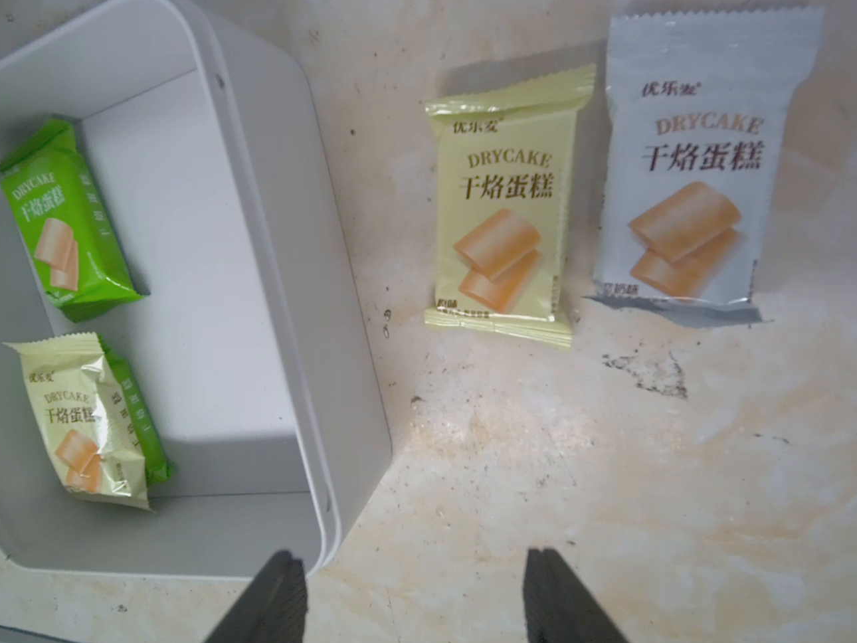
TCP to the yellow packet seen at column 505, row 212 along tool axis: 84 millimetres
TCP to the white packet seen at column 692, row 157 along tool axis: 73 millimetres
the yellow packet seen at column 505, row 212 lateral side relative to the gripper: right
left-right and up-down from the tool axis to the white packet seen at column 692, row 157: right 80 millimetres, up 63 millimetres
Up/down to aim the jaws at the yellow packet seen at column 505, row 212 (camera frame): up
